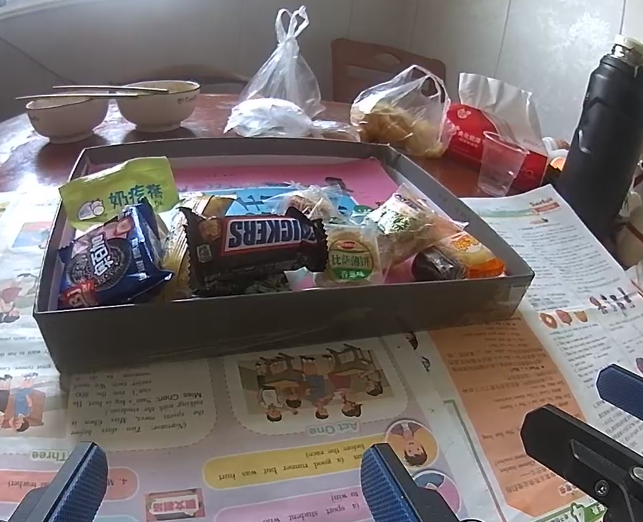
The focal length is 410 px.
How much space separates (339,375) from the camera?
20.3 centimetres

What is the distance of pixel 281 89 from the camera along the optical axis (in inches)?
22.23

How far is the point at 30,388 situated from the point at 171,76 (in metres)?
1.292

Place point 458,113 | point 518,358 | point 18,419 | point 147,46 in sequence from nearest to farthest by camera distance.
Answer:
point 18,419 → point 518,358 → point 458,113 → point 147,46

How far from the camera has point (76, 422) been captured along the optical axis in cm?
14.5

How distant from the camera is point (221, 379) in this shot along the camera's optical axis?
18.4 cm

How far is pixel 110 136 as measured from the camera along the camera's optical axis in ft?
1.539

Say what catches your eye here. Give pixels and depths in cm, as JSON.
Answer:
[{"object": "round green-labelled cake", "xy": [352, 262], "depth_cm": 22.3}, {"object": "blue cookie pack", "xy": [111, 265], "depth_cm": 17.0}, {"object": "dark grey box", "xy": [279, 328], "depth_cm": 19.9}, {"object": "green pouch", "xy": [121, 196], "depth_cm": 23.8}]

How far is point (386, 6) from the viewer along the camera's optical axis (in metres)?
1.336

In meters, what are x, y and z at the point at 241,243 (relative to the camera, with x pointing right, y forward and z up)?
(-0.037, 0.187, 0.008)

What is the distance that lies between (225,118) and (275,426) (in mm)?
526

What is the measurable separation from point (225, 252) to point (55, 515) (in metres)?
0.136

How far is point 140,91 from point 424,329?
0.426m

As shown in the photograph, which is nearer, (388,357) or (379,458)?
(379,458)

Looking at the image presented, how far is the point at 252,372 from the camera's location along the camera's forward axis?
192mm

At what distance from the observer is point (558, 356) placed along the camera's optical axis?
0.850ft

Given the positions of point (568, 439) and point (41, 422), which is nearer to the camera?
point (568, 439)

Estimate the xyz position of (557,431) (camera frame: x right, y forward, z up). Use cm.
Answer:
(8.1, 10.9, -4.9)
